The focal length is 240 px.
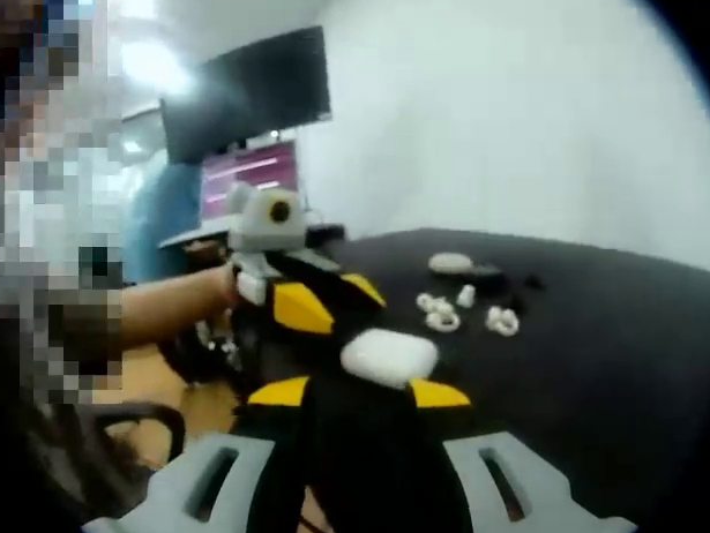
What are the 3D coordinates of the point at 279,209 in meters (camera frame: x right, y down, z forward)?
(-0.075, -0.057, 0.232)

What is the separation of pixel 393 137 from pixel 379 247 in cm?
58.5

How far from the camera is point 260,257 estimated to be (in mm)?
222

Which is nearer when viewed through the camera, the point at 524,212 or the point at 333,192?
the point at 524,212

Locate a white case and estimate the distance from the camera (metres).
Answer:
(388, 354), 0.138 metres

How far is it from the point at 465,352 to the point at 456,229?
70.9cm

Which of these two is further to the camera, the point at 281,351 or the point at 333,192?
the point at 333,192

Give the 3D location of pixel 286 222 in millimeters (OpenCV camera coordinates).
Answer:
(-70, -45, 240)

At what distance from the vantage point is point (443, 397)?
0.081 metres

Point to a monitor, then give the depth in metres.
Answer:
(249, 170), 0.680 metres

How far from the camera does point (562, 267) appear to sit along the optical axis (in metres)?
0.281

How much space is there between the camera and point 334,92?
115.1cm

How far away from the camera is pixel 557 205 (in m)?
0.451

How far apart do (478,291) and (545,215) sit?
463mm

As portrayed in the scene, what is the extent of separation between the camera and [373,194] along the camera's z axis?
1.113m

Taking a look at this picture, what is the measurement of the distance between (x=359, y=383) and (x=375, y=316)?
0.313 ft

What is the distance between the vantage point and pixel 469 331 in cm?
17.9

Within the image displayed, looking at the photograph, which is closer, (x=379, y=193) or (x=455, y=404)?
(x=455, y=404)

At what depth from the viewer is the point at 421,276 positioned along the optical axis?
33.9cm
